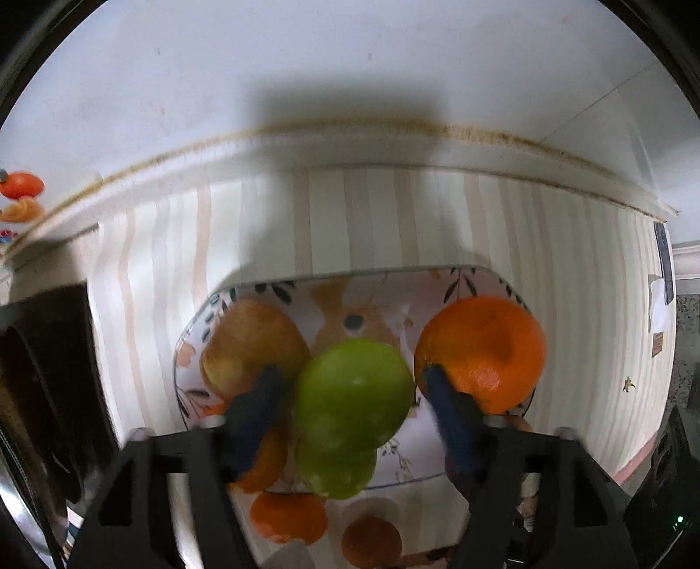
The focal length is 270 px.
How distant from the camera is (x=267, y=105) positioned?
0.121 metres

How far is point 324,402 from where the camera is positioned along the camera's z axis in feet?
0.412

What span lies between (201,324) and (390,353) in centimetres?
12.3

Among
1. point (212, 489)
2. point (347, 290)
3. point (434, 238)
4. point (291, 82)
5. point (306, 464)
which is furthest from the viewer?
point (434, 238)

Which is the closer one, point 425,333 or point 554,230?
point 425,333

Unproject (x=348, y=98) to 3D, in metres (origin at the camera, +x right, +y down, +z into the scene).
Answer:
(-0.002, -0.115, 0.125)

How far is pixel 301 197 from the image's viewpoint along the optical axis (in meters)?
0.188

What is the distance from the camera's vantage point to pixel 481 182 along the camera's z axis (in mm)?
199

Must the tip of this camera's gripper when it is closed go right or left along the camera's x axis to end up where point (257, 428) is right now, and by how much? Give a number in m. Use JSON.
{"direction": "left", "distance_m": 0.030}

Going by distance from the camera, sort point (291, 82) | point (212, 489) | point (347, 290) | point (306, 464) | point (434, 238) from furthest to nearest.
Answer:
point (434, 238) > point (347, 290) > point (306, 464) > point (291, 82) > point (212, 489)

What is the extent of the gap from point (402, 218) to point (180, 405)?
0.215 metres

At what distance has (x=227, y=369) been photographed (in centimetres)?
11.8

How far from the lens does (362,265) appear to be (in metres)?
0.191

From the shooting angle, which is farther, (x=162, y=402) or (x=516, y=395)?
(x=162, y=402)

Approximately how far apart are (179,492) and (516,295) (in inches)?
14.15

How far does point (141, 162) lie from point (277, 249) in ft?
0.439

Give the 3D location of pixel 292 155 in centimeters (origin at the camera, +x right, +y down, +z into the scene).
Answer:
(-4.1, -9.9, 16.6)

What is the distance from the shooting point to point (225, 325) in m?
0.125

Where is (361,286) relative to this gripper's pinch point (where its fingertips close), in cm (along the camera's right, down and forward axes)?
(0.7, -4.1, 3.7)

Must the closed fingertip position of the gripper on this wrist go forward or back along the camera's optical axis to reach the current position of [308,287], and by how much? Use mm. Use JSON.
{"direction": "forward", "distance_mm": 33}

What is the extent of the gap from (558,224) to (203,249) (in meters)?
0.328

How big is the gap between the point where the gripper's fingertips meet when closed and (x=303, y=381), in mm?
27

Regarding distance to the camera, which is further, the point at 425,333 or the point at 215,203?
the point at 215,203

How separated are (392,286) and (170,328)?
0.175 metres

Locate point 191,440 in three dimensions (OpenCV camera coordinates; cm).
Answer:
(-4.7, 4.3, 6.1)

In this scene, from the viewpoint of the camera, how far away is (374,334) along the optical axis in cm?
18.4

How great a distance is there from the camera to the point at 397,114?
0.469 ft
